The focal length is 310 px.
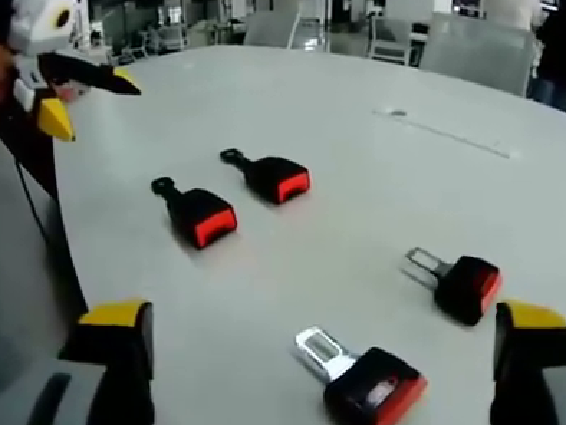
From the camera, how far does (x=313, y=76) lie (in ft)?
2.80

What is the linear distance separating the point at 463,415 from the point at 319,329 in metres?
0.12

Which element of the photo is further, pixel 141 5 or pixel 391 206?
pixel 141 5

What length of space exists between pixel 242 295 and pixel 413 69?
1.14 meters

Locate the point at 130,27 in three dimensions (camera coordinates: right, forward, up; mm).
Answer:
(-3375, 4970, 3743)

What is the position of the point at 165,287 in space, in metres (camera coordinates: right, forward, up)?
(-0.098, 0.237, -0.065)

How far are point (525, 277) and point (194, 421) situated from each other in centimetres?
29.4

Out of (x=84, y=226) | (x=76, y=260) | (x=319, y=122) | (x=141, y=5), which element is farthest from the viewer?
(x=141, y=5)

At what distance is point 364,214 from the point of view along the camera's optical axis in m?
0.31

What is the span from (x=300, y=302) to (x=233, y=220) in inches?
4.10

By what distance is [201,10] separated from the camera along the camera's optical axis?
5.38 meters

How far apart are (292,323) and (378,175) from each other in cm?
23.9

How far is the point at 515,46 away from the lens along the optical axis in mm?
732

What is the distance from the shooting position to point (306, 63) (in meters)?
1.06

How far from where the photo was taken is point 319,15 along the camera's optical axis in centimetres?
535.1

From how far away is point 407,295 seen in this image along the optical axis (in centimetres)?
22.3

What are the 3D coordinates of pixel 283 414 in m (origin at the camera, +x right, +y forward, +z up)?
(-0.003, 0.155, -0.123)

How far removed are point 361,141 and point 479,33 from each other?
0.89 meters

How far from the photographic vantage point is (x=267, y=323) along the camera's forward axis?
0.21 meters

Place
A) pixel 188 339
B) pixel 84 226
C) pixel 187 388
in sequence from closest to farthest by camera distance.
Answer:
pixel 187 388 → pixel 188 339 → pixel 84 226

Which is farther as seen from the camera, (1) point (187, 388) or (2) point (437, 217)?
(2) point (437, 217)

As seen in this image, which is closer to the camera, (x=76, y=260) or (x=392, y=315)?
(x=392, y=315)

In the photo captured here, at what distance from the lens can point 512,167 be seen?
388 millimetres
